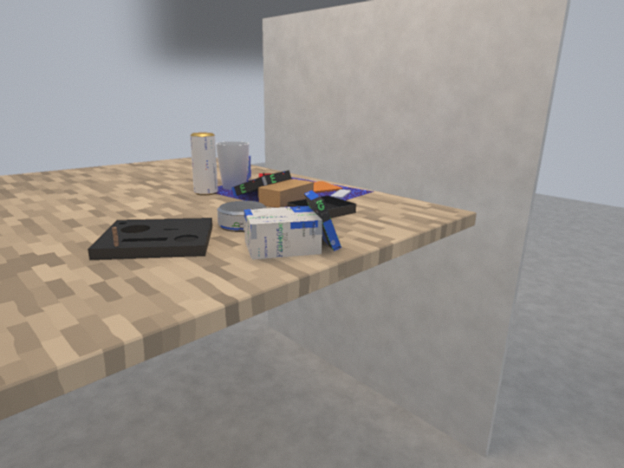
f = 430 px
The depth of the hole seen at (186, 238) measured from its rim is 0.004 m.
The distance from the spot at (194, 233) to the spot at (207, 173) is 0.324 m.
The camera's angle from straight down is 72 degrees.
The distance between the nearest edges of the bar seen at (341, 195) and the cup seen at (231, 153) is 0.217 m.
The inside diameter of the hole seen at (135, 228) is 0.044 m.
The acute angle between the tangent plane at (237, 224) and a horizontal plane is 90 degrees.
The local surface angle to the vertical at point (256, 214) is 90 degrees.
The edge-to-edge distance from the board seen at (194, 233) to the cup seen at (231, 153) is 0.287 m.
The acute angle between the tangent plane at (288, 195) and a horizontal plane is 90 degrees.
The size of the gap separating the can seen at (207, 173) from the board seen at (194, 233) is 0.233 m.
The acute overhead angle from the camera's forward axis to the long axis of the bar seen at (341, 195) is 21 degrees.
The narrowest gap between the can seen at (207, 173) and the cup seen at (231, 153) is 0.020 m.
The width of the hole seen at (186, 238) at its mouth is 0.035 m.
